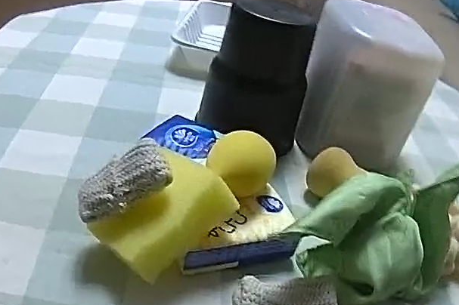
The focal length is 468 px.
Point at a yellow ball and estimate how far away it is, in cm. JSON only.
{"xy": [244, 162], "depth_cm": 26.8}
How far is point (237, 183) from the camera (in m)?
0.267
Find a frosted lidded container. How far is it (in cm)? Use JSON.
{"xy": [367, 88], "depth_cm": 34.5}
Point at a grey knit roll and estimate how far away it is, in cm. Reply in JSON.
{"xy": [125, 183], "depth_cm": 23.4}
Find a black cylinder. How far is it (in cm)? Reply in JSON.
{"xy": [261, 73], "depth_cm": 34.1}
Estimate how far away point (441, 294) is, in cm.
28.9
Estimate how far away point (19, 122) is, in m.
0.355
